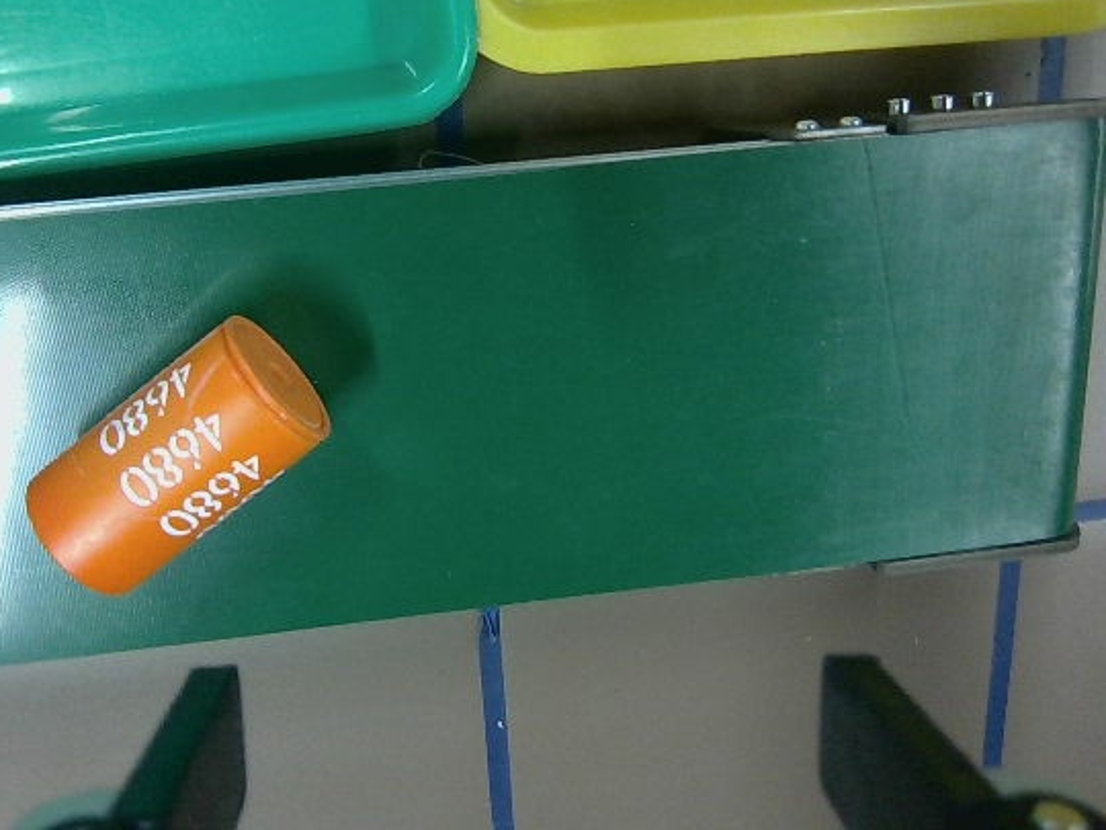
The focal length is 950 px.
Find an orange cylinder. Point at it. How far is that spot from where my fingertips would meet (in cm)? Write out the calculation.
Where the fingertips would meet: at (524, 681), depth: about 16.0 cm
Orange cylinder: at (193, 445), depth: about 26.5 cm
Ahead = object depth - fingertip depth = 26.5 - 16.0 = 10.5 cm
Right of the fingertips: about -8.5 cm
Down from the fingertips: about -2.8 cm
Distance = sqrt(ahead^2 + right^2 + down^2) = sqrt(10.5^2 + (-8.5)^2 + (-2.8)^2) = 13.8 cm
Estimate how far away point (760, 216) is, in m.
0.302
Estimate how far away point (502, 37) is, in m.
0.318
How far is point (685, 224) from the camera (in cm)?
30.1
